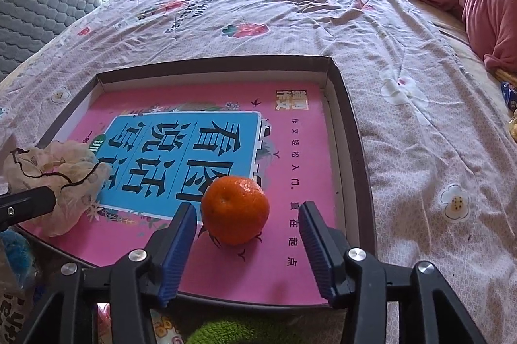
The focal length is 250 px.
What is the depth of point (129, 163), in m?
0.199
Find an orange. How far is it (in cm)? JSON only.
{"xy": [235, 206], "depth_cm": 12.7}
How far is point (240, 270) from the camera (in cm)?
13.0
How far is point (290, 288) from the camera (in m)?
0.118
